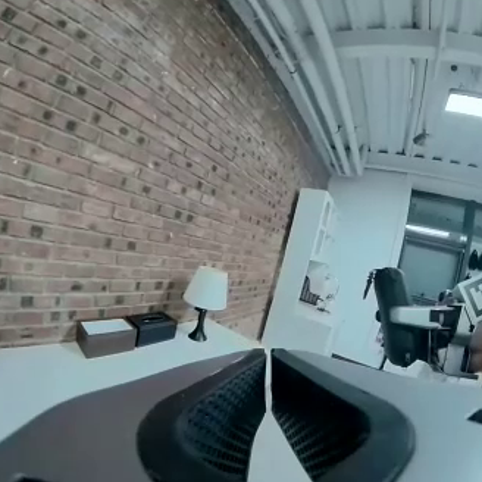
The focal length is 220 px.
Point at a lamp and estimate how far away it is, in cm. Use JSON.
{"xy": [207, 293], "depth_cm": 99.7}
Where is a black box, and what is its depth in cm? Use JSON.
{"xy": [155, 326], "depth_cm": 85.6}
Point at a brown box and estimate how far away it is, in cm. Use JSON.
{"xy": [99, 337], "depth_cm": 63.3}
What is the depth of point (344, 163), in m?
2.681
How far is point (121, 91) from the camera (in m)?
0.651
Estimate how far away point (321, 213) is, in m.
2.011
